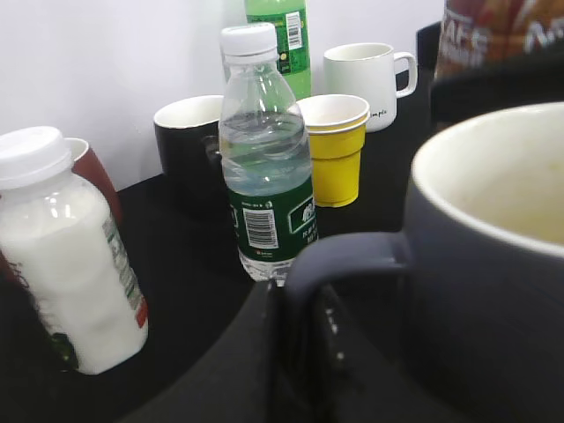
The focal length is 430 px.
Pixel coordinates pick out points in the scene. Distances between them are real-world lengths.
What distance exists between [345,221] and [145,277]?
165 mm

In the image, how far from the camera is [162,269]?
33.6 cm

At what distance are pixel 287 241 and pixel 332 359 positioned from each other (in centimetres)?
20.8

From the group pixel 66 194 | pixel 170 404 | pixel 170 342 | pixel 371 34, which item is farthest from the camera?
pixel 371 34

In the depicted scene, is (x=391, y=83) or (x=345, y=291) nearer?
(x=345, y=291)

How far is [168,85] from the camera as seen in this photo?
0.462m

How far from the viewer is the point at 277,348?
102 millimetres

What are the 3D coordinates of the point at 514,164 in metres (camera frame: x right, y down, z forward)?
(0.061, -0.009, 0.115)

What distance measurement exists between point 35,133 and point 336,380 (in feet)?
0.679

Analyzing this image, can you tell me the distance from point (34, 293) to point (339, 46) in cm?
48.8

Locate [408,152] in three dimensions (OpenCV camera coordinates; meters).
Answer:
(0.134, -0.048, 0.462)

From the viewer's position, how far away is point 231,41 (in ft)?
0.800

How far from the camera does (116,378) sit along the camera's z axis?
0.254 m

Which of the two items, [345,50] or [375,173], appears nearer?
[375,173]

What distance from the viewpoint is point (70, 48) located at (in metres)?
0.393

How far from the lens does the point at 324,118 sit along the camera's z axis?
0.371 m

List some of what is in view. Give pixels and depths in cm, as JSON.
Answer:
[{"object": "yellow cup", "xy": [337, 150], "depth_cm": 35.6}]

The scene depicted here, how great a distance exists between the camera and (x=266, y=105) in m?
0.256
